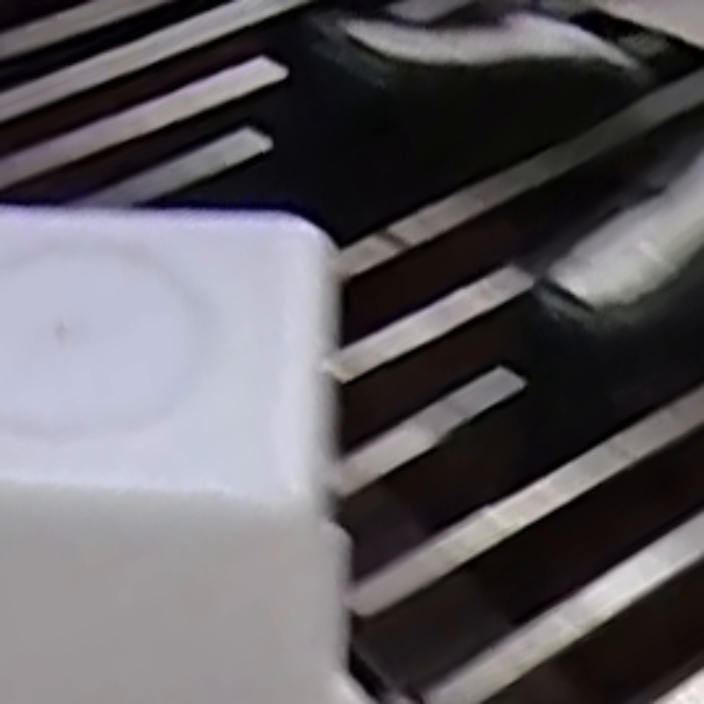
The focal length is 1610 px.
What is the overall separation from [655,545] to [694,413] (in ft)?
0.296

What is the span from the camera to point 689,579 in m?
0.670

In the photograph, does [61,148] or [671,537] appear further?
[61,148]

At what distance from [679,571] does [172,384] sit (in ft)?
0.980

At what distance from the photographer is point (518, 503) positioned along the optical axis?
0.699 m

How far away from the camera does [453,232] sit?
852 mm

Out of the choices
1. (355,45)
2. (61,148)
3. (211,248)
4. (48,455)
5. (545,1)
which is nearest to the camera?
(48,455)

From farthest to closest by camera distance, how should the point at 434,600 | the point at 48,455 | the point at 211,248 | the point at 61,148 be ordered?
the point at 61,148
the point at 434,600
the point at 211,248
the point at 48,455

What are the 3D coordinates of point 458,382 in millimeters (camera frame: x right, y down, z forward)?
(50, 15, 766)

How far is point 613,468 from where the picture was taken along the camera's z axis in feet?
2.362

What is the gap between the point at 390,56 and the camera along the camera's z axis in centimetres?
80.9

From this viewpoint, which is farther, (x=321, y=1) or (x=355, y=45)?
(x=321, y=1)

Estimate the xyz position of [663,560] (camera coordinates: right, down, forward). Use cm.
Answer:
(12.9, 8.7, 67.7)

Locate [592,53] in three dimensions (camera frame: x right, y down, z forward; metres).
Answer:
(0.127, -0.157, 0.874)

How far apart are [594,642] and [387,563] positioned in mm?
89

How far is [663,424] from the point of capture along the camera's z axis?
2.425 ft

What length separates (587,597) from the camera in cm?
65.7

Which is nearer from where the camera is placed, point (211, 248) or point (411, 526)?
point (211, 248)

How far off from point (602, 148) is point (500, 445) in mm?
247

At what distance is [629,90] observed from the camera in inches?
35.75

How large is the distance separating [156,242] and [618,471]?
0.292 metres

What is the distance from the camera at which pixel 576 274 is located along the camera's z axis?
705 millimetres

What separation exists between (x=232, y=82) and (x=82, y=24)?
0.120 meters
